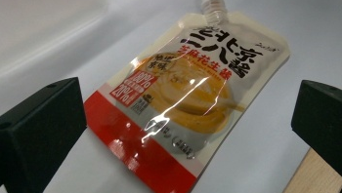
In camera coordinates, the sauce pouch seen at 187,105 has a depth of 0.137 metres.
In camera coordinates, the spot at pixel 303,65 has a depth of 0.175 metres.
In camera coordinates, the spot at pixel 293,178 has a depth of 0.131 metres.
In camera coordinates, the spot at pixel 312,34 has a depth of 0.194 metres.
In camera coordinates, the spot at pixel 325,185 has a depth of 0.128 metres.
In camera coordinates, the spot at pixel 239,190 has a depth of 0.128 metres.
